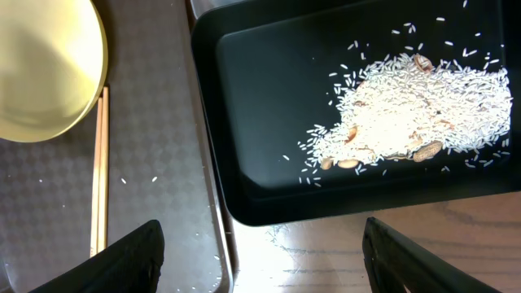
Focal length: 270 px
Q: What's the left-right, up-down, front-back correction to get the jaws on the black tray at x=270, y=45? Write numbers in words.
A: One centimetre to the right, then five centimetres up, then nineteen centimetres forward
